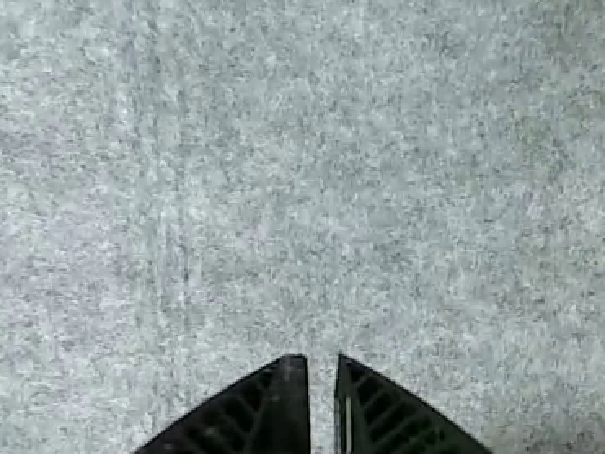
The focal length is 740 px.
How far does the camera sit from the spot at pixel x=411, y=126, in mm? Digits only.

238

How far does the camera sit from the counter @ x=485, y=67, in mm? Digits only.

232

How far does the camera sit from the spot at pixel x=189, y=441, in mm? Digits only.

107

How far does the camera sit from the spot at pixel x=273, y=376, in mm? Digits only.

129

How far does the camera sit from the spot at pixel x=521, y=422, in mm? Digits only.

254

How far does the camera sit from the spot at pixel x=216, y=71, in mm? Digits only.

240

